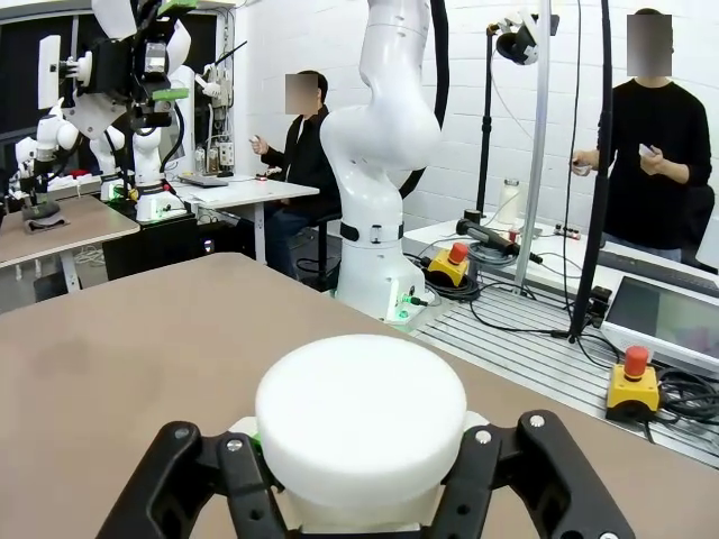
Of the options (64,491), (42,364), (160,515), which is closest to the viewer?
(160,515)

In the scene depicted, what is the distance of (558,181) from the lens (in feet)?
7.155

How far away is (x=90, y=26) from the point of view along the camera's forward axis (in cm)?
303.0

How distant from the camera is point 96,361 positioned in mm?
378

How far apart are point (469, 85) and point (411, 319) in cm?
221.8

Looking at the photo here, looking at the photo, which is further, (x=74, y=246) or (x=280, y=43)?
(x=280, y=43)

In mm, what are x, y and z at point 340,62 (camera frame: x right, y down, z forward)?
(-142, -1800, 3089)

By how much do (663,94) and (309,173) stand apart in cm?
178.8

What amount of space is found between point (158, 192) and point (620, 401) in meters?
1.690

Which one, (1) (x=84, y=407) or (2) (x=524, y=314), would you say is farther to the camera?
(2) (x=524, y=314)

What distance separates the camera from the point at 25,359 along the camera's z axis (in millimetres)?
358

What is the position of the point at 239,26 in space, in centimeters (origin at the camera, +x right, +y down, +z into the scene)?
(-134.9, -286.4, 390.3)

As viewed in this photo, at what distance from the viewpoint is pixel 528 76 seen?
6.952ft

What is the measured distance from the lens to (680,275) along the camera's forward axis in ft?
2.880

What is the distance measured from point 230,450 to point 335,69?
355.7 centimetres

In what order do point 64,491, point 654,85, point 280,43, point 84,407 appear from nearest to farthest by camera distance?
1. point 64,491
2. point 84,407
3. point 654,85
4. point 280,43

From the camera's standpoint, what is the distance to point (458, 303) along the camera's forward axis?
0.861 meters

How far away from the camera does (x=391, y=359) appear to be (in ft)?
0.375

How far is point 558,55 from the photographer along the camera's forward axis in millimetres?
1945

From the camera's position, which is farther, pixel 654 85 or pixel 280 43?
pixel 280 43

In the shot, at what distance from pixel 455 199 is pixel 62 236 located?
2353 mm

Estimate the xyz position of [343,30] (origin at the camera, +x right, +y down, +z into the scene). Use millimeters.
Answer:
(-123, -2063, 2982)

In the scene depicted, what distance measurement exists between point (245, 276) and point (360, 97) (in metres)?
2.839
